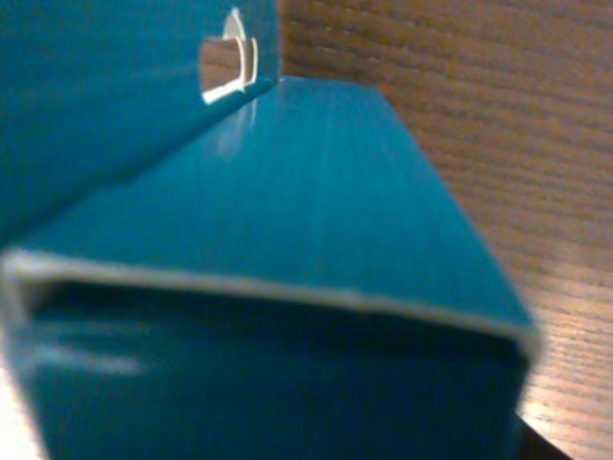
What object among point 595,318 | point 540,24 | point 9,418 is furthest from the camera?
point 9,418

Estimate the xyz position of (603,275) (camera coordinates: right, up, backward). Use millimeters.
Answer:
(72, -11, -94)

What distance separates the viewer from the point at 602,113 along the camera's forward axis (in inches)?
3.12

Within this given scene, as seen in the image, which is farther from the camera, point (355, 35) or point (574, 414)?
point (574, 414)

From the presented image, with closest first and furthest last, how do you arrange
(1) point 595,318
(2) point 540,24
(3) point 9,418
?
(2) point 540,24 → (1) point 595,318 → (3) point 9,418

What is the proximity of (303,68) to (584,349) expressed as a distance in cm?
10.0

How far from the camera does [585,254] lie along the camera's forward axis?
92mm

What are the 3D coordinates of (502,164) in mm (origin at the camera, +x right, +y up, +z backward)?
(42, 14, -86)

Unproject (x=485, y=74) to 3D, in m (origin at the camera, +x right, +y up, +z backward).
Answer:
(0.036, 0.031, -0.079)

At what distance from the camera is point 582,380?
0.11 m

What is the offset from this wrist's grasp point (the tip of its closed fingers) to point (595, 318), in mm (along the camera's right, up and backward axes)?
(66, 11, -4)

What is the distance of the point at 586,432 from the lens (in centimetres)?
11.5

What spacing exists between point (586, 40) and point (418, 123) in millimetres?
35

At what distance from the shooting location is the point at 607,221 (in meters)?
0.09

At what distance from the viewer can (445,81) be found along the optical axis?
81 mm

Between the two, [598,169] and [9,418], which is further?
[9,418]

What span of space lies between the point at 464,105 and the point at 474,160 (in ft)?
0.04

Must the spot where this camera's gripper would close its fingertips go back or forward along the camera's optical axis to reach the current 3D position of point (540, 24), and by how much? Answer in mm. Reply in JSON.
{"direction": "back", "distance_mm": 20}

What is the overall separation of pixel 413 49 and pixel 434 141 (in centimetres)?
1.9

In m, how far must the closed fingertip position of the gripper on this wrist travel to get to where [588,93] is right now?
0.08

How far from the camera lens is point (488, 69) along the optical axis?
0.259 ft

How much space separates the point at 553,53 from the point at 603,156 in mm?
25

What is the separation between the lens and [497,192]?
3.49 inches

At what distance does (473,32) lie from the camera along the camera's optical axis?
0.252 feet

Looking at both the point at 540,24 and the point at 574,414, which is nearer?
the point at 540,24

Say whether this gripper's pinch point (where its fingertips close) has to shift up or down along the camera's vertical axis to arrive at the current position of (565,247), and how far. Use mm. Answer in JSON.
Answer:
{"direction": "up", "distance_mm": 30}
